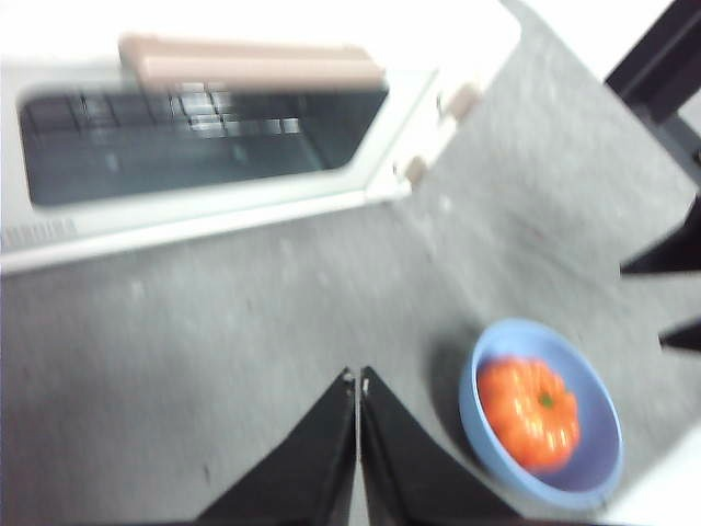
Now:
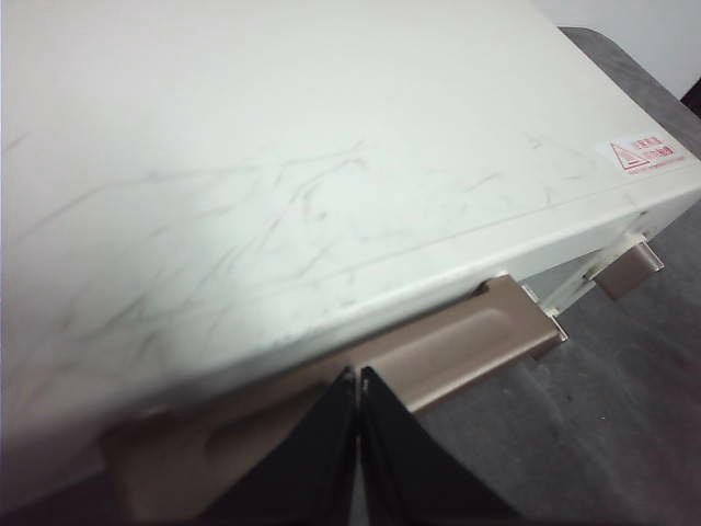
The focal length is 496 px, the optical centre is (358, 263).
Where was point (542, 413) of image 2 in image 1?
[422, 245]
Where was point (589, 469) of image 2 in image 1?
[451, 283]
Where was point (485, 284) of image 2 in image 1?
[347, 44]
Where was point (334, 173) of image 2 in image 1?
out of view
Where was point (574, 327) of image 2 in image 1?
[458, 199]
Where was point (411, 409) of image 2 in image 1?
on the gripper
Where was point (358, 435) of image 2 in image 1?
on the gripper
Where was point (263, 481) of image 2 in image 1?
on the gripper
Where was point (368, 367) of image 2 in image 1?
on the gripper
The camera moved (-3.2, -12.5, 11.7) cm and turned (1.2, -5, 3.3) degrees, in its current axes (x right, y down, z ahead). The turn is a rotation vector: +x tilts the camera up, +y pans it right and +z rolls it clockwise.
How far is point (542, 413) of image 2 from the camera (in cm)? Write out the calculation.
Match in image 1: (422, 245)
Lens distortion: small
Without the rotation = (422, 245) rotated by (-1.2, 5, -3.3) degrees = (466, 250)
Disparity in y = 250 - 413 = -163 px
Pixels from centre = 250 - 263 = -13 px
Depth = (focal length · move down - pixels from centre · move ahead) / disparity = (496 · (-12.5) - (-13) · 11.7) / (-163) = (-6200 - (-152.1)) / (-163) = -6047.9 / (-163) = 37.1 cm
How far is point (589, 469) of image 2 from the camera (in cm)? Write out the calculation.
Match in image 1: (451, 283)
Lens distortion: small
Without the rotation = (451, 283) rotated by (-1.2, 5, -3.3) degrees = (498, 287)
Disparity in y = 287 - 469 = -182 px
Pixels from centre = 287 - 263 = 24 px
Depth = (focal length · move down - pixels from centre · move ahead) / disparity = (496 · (-12.5) - 24 · 11.7) / (-182) = (-6200 - 280.8) / (-182) = -6480.8 / (-182) = 35.6 cm
